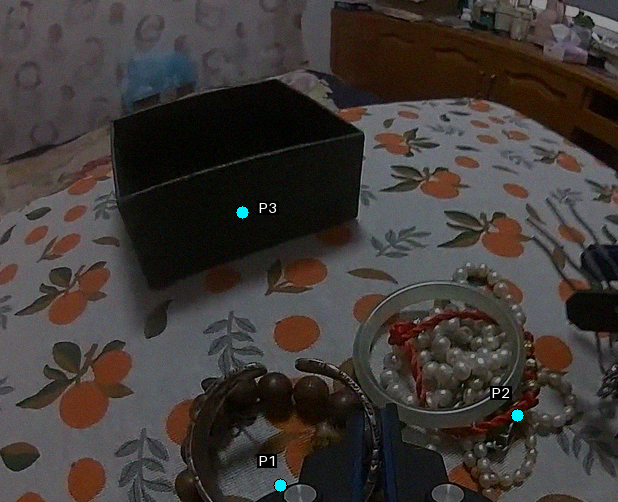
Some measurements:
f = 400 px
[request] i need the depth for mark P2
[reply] 124 mm.
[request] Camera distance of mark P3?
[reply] 201 mm.
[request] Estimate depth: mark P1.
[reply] 125 mm or so.
